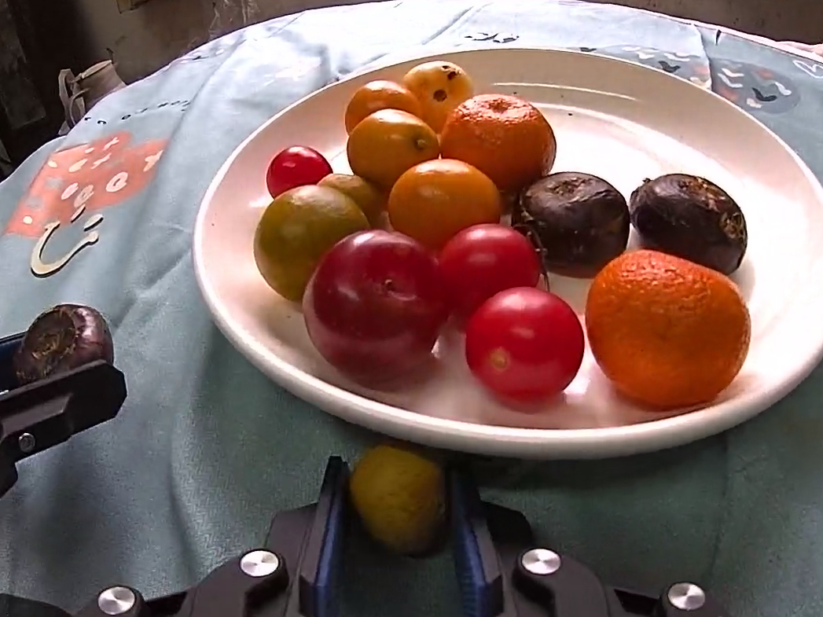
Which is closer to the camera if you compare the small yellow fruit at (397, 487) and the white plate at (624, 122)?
The small yellow fruit, by the look of it.

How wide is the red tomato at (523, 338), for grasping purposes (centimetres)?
I'd say 2.9 cm.

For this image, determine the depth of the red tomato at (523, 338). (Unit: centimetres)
The depth is 11.1 cm.

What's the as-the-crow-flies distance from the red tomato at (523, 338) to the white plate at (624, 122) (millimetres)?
Best guess: 177 mm.

